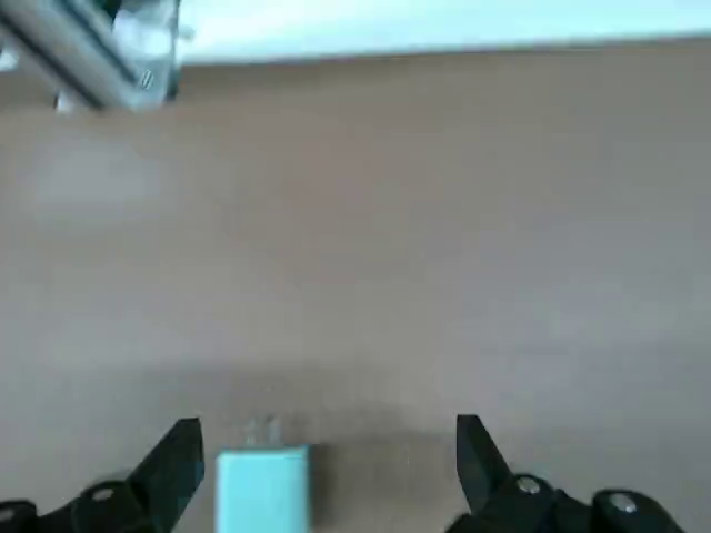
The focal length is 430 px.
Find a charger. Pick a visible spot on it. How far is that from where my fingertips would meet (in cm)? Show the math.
Where the fingertips would meet: pixel (333, 419), depth ≈ 15.6 cm
Charger: pixel (262, 490), depth ≈ 20.3 cm
Forward = object depth - fingertip depth = 20.3 - 15.6 = 4.7 cm
Right of the fingertips ≈ -3.6 cm
Down from the fingertips ≈ 5.1 cm
Distance = √(forward² + right² + down²) = √(4.7² + (-3.6)² + 5.1²) = 7.8 cm
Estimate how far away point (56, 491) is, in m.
0.234
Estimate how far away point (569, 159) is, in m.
0.263
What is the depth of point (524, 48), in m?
0.281
